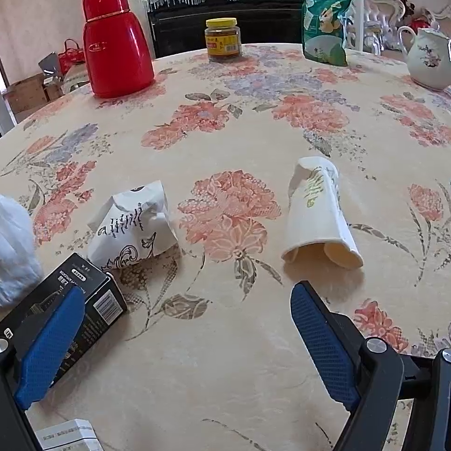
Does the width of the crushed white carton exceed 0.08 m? No
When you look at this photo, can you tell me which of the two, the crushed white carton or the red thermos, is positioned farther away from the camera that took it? red thermos
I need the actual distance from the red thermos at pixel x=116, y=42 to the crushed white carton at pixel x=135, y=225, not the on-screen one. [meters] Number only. 0.447
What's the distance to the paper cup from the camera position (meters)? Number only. 0.183
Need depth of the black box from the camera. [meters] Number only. 0.169
